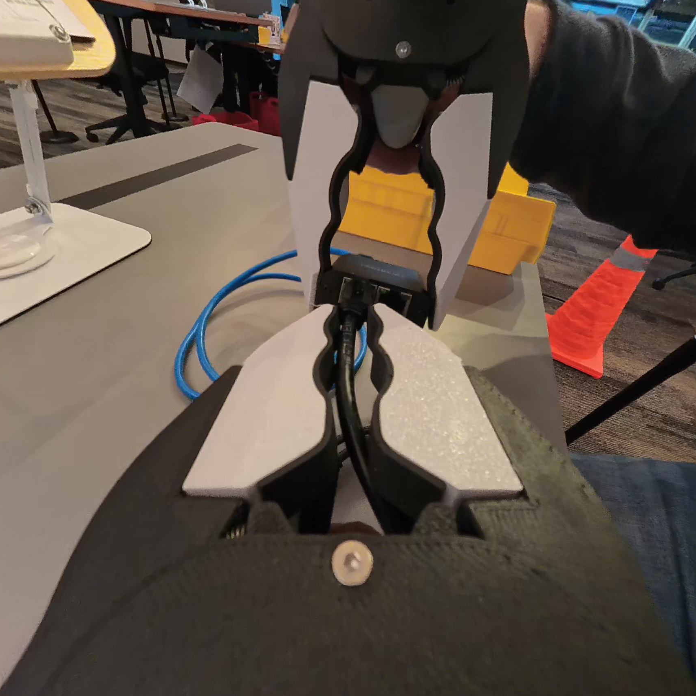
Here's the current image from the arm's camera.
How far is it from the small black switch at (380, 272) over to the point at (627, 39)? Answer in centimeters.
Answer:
roughly 21 cm
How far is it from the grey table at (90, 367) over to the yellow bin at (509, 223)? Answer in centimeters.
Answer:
roughly 43 cm
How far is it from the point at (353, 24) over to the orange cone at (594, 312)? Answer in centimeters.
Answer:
roughly 147 cm
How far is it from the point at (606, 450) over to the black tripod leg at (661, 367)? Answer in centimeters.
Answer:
roughly 65 cm
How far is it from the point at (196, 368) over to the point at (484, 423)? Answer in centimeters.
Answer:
roughly 24 cm
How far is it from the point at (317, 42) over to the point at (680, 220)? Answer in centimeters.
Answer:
roughly 29 cm
